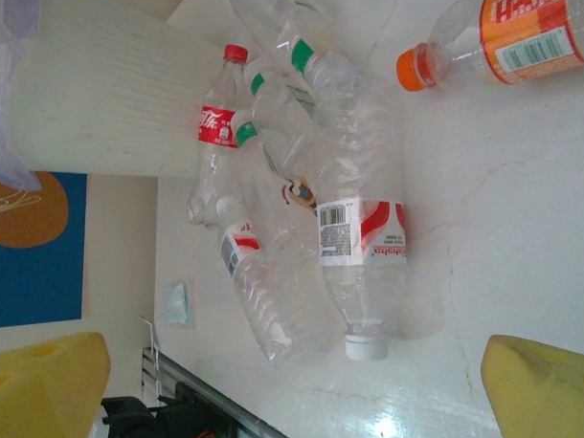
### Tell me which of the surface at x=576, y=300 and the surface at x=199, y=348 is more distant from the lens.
The surface at x=199, y=348.

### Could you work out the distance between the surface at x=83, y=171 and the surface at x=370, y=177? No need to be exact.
~16 in.

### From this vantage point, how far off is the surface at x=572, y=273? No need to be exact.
~8 in.

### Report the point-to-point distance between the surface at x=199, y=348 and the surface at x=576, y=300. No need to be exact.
~21 in.

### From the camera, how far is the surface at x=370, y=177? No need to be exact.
~11 in.

